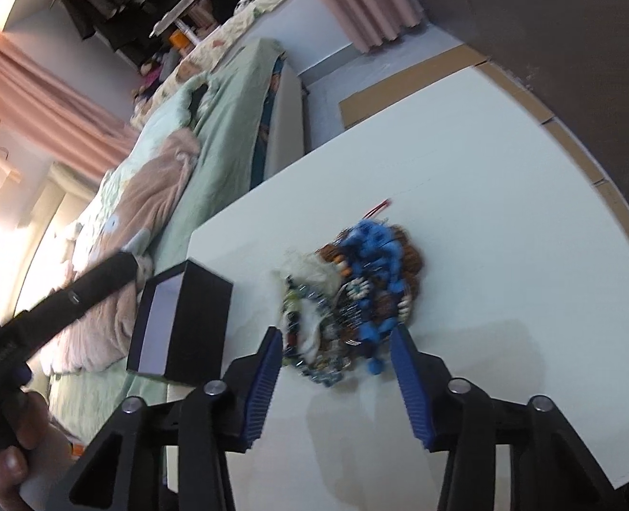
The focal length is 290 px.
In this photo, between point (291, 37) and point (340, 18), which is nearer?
point (340, 18)

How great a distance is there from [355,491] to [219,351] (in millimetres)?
182

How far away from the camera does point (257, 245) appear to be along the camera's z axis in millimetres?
309

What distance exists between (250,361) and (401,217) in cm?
15.9

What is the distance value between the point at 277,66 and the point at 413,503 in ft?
5.10

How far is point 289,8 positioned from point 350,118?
2.721ft

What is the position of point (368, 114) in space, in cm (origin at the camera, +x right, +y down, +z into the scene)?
(21.5, -58.1, 109.3)

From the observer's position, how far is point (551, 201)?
0.454 feet

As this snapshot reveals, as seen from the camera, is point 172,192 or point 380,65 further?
point 380,65

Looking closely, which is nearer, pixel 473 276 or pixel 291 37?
pixel 473 276

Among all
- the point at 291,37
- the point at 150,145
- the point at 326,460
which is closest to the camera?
the point at 326,460

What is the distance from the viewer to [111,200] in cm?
104.9

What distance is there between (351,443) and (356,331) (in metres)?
0.07

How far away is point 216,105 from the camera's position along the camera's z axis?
0.85m

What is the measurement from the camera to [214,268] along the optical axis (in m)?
0.34

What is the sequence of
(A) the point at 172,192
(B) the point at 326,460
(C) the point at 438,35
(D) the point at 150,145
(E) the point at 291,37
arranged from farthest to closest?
(E) the point at 291,37
(C) the point at 438,35
(D) the point at 150,145
(A) the point at 172,192
(B) the point at 326,460

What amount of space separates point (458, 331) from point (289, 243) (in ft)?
0.58

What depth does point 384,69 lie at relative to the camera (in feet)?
3.95

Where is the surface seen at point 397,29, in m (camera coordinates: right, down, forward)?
(0.422, -1.223, 1.186)

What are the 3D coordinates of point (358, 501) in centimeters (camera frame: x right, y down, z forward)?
(2.3, 15.0, 13.1)

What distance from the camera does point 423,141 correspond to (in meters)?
0.23

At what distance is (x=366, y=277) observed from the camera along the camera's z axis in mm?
180

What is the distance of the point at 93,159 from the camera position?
5.727 ft
